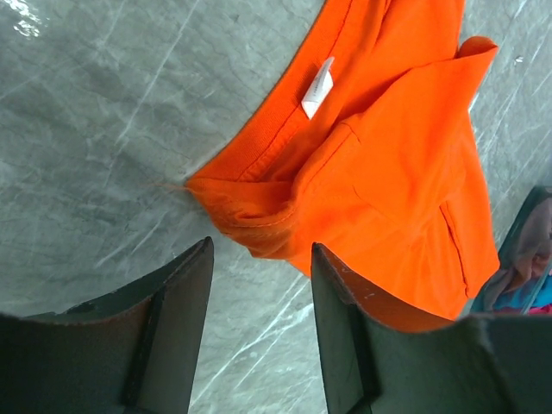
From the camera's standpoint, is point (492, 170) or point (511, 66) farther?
point (492, 170)

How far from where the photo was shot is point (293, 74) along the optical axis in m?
0.185

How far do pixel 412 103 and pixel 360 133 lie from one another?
0.067 meters

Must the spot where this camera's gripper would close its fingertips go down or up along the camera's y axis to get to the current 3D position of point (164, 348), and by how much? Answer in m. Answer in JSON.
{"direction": "down", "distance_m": 0.018}

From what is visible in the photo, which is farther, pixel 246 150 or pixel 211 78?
pixel 246 150

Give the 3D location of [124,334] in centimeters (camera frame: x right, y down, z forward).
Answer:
(-2.9, 2.4, 6.4)

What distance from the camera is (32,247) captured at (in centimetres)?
13.5

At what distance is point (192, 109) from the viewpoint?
0.157 meters

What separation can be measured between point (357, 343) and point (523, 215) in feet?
2.437

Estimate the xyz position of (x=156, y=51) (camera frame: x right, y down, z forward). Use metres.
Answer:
(-0.049, -0.065, 0.138)

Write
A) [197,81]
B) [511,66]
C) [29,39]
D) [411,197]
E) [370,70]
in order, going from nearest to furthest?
[29,39], [197,81], [370,70], [411,197], [511,66]

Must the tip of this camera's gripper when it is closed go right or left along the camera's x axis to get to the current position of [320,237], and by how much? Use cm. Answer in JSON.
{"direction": "right", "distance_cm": 3.7}

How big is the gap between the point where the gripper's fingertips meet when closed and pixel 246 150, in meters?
0.060

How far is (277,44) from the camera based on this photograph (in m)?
0.173

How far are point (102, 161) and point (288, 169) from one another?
9.7cm

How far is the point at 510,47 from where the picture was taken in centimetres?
35.3

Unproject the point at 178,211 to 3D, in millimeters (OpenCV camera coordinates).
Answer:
(-49, 1, 172)

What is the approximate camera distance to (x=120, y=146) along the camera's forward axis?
143 mm

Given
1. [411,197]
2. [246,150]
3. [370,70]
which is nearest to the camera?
[246,150]

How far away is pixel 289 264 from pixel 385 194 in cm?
9.5

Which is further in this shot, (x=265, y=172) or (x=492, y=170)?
(x=492, y=170)

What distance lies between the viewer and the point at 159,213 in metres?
0.166

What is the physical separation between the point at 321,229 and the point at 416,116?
0.117 m

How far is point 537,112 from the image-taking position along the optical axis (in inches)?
19.52

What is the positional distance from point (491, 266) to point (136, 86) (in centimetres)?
63.5

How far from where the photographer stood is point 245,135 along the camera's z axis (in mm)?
180

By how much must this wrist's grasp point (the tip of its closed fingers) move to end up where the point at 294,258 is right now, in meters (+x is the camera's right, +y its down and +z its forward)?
(0.019, 0.014, 0.069)
